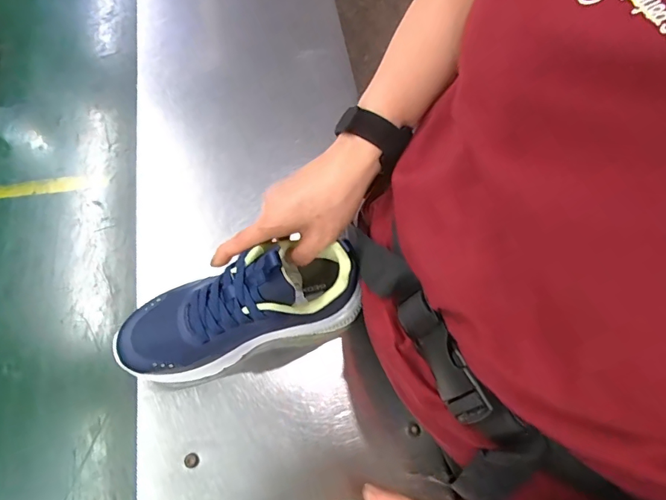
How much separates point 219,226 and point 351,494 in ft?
0.938

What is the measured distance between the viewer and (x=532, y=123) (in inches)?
7.87

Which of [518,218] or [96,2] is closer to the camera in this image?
[518,218]

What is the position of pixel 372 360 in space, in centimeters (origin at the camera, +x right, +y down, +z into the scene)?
(3.7, 10.4, 43.5)

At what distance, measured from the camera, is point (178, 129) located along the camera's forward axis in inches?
20.71

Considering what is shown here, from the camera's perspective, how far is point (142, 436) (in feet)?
1.321

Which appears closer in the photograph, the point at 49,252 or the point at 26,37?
the point at 49,252

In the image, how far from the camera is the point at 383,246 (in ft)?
1.141

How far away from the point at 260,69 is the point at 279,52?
38 mm

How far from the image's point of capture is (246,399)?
415 millimetres

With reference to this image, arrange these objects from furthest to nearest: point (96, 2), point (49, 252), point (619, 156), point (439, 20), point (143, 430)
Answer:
point (96, 2) > point (49, 252) > point (143, 430) > point (439, 20) > point (619, 156)

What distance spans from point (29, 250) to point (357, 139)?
38.6cm

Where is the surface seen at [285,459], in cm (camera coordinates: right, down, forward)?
(-4.1, 18.3, 40.3)

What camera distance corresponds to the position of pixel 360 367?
1.419 feet

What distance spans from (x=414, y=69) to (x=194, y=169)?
27.6cm

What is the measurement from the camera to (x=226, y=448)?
40.0 cm

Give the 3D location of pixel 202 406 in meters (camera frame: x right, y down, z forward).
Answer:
(-0.118, 0.140, 0.411)

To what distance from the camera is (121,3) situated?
0.621 m

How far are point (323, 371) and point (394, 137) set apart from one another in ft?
0.726

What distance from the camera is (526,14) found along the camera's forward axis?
0.662 ft

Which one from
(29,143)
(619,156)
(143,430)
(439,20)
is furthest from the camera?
(29,143)

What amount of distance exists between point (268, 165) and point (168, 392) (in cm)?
26.5

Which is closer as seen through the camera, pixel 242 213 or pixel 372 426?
pixel 372 426
